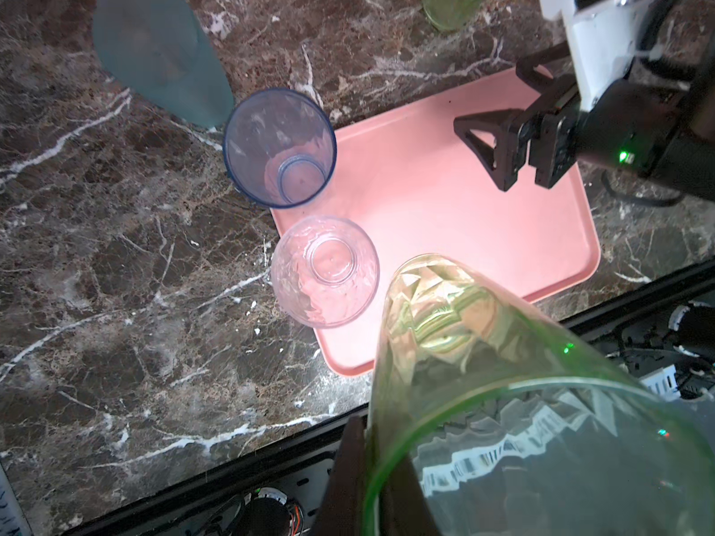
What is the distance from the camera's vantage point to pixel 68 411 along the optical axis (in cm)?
37.3

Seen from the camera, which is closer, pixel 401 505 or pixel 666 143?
pixel 401 505

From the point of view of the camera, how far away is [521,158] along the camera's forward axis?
0.244 meters

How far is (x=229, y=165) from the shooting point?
0.225m

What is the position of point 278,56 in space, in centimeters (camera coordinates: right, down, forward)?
(-9.3, -23.5, 35.5)

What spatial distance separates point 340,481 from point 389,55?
0.414m

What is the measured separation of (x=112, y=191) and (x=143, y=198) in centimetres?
3.4

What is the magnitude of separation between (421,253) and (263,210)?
0.656ft

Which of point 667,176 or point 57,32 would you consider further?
point 57,32

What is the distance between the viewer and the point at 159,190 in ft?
1.179

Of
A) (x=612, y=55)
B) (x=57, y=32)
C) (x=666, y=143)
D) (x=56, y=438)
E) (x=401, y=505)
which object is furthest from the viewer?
(x=56, y=438)

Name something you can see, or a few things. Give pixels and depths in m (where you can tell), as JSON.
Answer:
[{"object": "tray", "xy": [460, 224], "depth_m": 0.379}, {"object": "clear glass", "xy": [323, 271]}, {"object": "green glass", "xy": [484, 352]}, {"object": "violet glass", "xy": [280, 148]}]

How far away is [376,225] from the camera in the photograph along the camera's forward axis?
373mm

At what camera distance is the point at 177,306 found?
1.215 ft

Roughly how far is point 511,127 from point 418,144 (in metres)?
0.159

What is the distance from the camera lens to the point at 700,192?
7.21 inches

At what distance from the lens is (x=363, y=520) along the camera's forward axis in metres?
0.068

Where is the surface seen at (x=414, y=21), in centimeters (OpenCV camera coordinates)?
(7.0, -28.4, 36.0)
